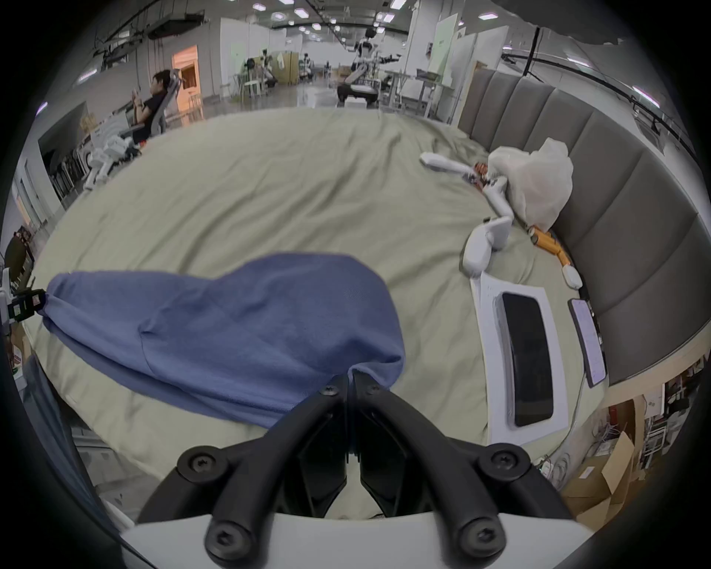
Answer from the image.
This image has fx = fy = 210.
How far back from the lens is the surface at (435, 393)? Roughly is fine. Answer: ~17 cm
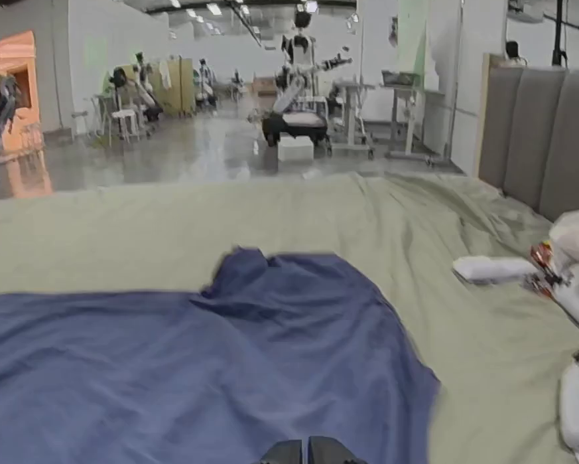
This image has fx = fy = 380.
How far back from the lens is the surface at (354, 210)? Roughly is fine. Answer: ~75 cm
